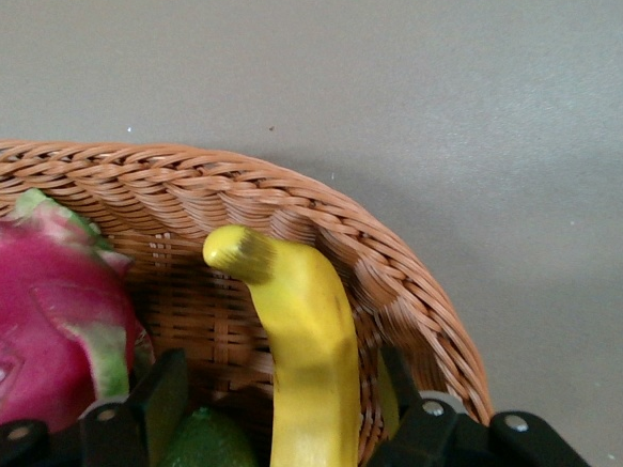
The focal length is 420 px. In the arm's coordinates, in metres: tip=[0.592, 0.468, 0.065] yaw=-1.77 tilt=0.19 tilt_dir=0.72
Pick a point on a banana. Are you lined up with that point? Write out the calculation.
Banana: at (300, 301)
Spot straight below the gripper: (286, 355)
Error right in the picture ≈ 0.007 m
Error up in the picture ≈ 0.024 m
Picture right, in the arm's axes = (cos(yaw), sin(yaw)) = (cos(-1.77), sin(-1.77)) = (-0.198, -0.980)
Picture up, in the arm's axes = (-sin(yaw), cos(yaw)) = (0.980, -0.198)
Move = error right × picture right + error up × picture up = 0.007 × (-0.198, -0.980) + 0.024 × (0.980, -0.198) = (0.022, -0.012) m
New position = tip + move = (0.592, 0.468) + (0.022, -0.012) = (0.614, 0.456) m
Distance to move = √(0.022² + (-0.012)²) = 0.025 m
Lined up (within 0.02 m)? 0.025 ≥ 0.02, so no
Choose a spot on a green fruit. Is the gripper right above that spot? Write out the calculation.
Green fruit: at (207, 439)
Spot straight below the gripper: (286, 355)
Error right in the picture ≈ -0.037 m
Error up in the picture ≈ -0.042 m
Picture right, in the arm's axes = (cos(yaw), sin(yaw)) = (cos(-1.77), sin(-1.77)) = (-0.198, -0.980)
Picture up, in the arm's axes = (-sin(yaw), cos(yaw)) = (0.980, -0.198)
Move = error right × picture right + error up × picture up = -0.037 × (-0.198, -0.980) + (-0.042) × (0.980, -0.198) = (-0.034, 0.045) m
New position = tip + move = (0.592, 0.468) + (-0.034, 0.045) = (0.558, 0.513) m
Distance to move = √((-0.034)² + 0.045²) = 0.056 m
Lined up (within 0.02 m)? 0.056 ≥ 0.02, so no
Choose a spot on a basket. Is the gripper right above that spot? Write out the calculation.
Basket: at (155, 199)
Spot straight below the gripper: (286, 355)
Error right in the picture ≈ -0.062 m
Error up in the picture ≈ 0.066 m
Picture right, in the arm's axes = (cos(yaw), sin(yaw)) = (cos(-1.77), sin(-1.77)) = (-0.198, -0.980)
Picture up, in the arm's axes = (-sin(yaw), cos(yaw)) = (0.980, -0.198)
Move = error right × picture right + error up × picture up = -0.062 × (-0.198, -0.980) + 0.066 × (0.980, -0.198) = (0.077, 0.048) m
New position = tip + move = (0.592, 0.468) + (0.077, 0.048) = (0.669, 0.516) m
Distance to move = √(0.077² + 0.048²) = 0.091 m
Lined up (within 0.02 m)? 0.091 ≥ 0.02, so no
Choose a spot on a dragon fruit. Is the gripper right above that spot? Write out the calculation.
Dragon fruit: at (53, 330)
Spot straight below the gripper: (286, 355)
Error right in the picture ≈ -0.085 m
Error up in the picture ≈ 0.015 m
Picture right, in the arm's axes = (cos(yaw), sin(yaw)) = (cos(-1.77), sin(-1.77)) = (-0.198, -0.980)
Picture up, in the arm's axes = (-sin(yaw), cos(yaw)) = (0.980, -0.198)
Move = error right × picture right + error up × picture up = -0.085 × (-0.198, -0.980) + 0.015 × (0.980, -0.198) = (0.032, 0.080) m
New position = tip + move = (0.592, 0.468) + (0.032, 0.080) = (0.624, 0.548) m
Distance to move = √(0.032² + 0.080²) = 0.086 m
Lined up (within 0.02 m)? 0.086 ≥ 0.02, so no
